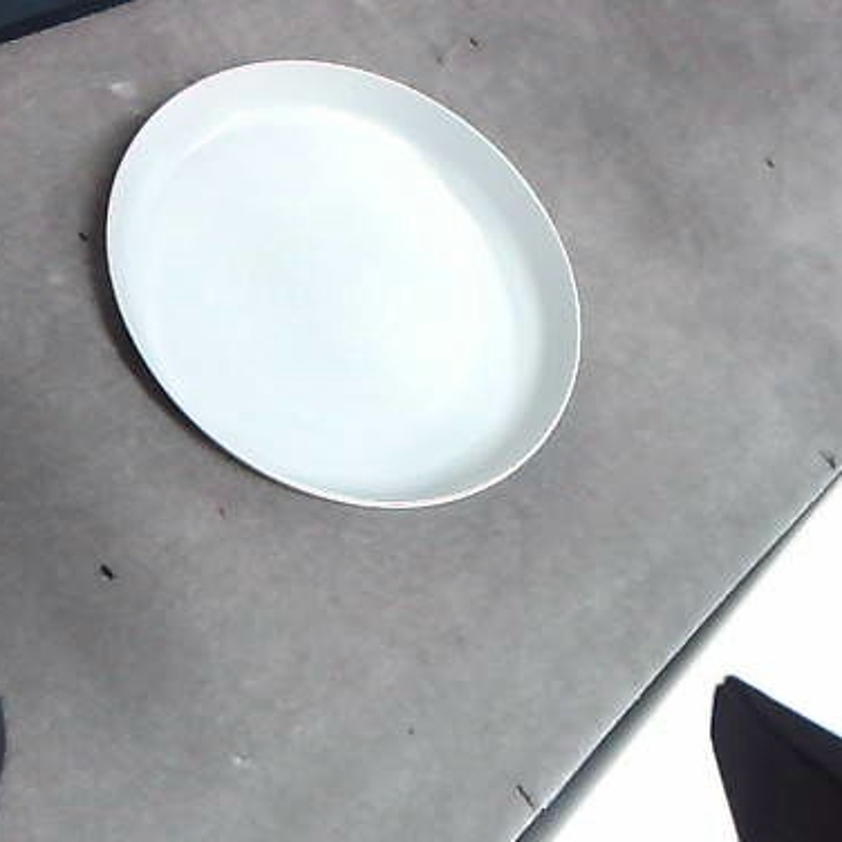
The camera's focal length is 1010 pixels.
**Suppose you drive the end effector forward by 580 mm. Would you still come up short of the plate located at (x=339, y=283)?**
no

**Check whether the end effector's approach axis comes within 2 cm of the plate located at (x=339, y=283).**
yes

